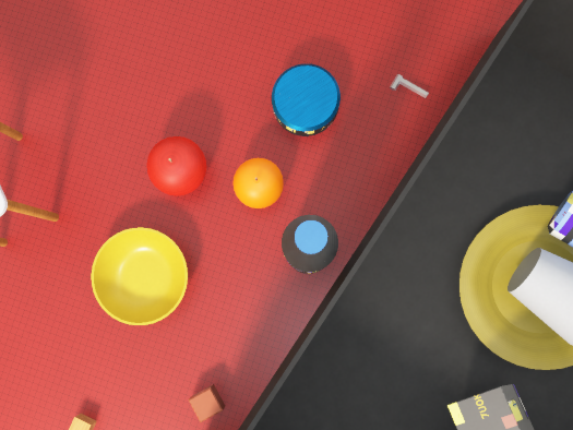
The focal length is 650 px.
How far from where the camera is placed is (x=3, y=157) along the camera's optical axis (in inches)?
33.16

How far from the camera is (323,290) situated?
0.81m

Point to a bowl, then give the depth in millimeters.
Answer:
[139, 276], 818 millimeters

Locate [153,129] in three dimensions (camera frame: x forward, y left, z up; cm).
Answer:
(84.1, 17.2, 11.1)

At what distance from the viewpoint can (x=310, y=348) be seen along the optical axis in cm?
80.4

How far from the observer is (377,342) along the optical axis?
80.3 cm

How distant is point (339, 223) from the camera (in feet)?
2.70

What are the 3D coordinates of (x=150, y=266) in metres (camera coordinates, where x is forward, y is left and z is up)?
(0.819, 0.173, -0.066)

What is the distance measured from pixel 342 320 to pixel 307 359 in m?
0.07

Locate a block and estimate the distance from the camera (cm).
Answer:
[206,403], 77.3 cm

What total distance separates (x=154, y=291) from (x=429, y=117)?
0.41m

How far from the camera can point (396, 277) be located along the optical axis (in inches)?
31.93

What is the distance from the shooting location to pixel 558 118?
827 mm

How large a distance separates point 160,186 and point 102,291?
152 millimetres

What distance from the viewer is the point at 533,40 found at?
2.638 feet

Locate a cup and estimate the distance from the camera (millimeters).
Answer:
(564, 295), 722 millimeters
